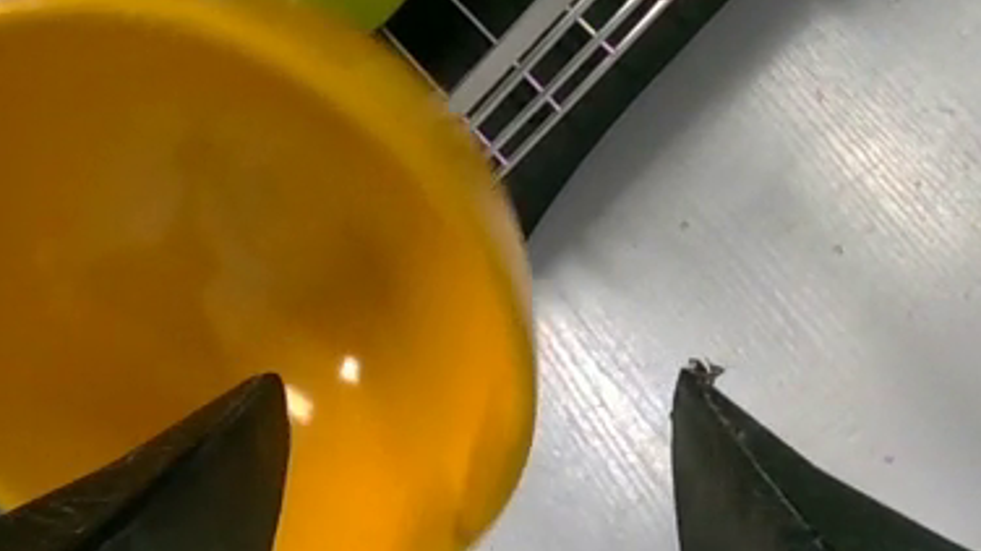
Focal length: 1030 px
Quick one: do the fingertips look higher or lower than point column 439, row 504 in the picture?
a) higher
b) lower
a
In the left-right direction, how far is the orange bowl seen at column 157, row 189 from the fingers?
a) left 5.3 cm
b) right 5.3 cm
a
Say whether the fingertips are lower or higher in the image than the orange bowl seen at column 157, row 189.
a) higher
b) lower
b
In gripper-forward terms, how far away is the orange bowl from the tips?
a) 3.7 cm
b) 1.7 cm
a
